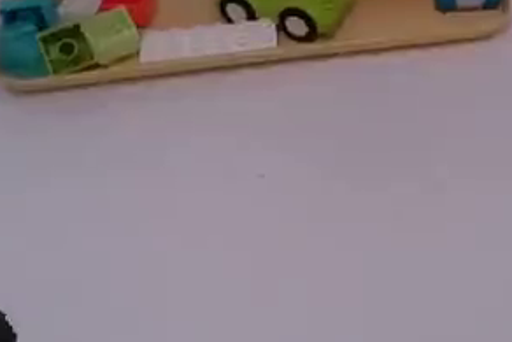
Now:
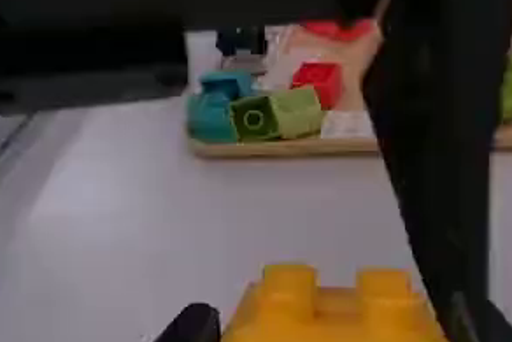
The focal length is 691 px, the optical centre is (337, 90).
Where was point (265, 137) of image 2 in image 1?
[81, 67]
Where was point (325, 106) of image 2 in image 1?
[141, 26]
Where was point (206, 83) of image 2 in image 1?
[6, 12]
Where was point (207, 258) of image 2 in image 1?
[42, 202]
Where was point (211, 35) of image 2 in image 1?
out of view
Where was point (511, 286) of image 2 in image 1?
[340, 189]
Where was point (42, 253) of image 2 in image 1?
out of view
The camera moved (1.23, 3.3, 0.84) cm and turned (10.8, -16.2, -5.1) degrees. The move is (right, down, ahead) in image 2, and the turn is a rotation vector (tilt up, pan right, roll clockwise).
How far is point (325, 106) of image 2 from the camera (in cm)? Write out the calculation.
In image 1: (141, 26)
Lens distortion: small
Corrected for the turn = (141, 26) rotated by (-10.8, 16.2, 5.1) degrees = (342, 149)
Parallax in y = 149 - 106 = 43 px
Pixels from centre = 149 - 90 = 59 px
Depth = (focal length * move down - pixels from centre * move ahead) / parallax = (691 * 3.3 - 59 * 0.84) / 43 = (2280.3 - 49.56) / 43 = 2230.74 / 43 = 51.9 cm
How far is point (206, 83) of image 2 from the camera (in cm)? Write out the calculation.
In image 1: (6, 12)
Lens distortion: small
Corrected for the turn = (6, 12) rotated by (-10.8, 16.2, 5.1) degrees = (226, 126)
Parallax in y = 126 - 83 = 43 px
Pixels from centre = 126 - 90 = 36 px
Depth = (focal length * move down - pixels from centre * move ahead) / parallax = (691 * 3.3 - 36 * 0.84) / 43 = (2280.3 - 30.24) / 43 = 2250.06 / 43 = 52.3 cm
